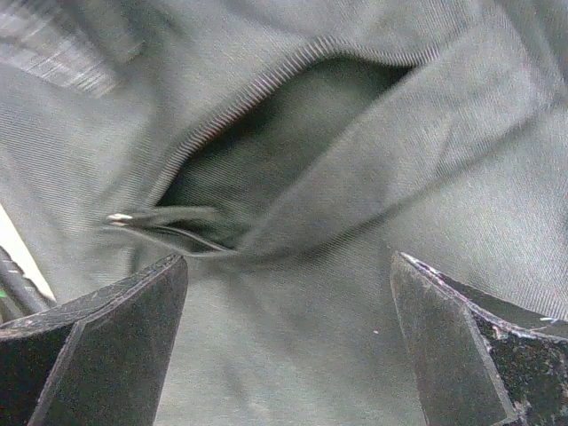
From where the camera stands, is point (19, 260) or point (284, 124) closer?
point (284, 124)

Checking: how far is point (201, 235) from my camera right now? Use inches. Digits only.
7.0

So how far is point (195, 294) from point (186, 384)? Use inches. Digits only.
2.1

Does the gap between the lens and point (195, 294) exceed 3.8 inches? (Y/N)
Y

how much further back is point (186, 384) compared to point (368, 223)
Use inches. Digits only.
1.1

